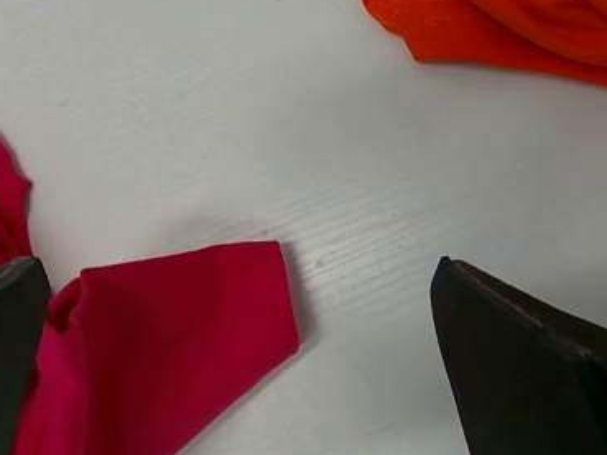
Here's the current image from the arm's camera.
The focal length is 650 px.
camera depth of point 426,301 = 28.6cm
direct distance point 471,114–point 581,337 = 20.5cm
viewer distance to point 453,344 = 13.9cm
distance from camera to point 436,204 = 28.9cm
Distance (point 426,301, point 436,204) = 4.2cm
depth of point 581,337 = 9.8cm
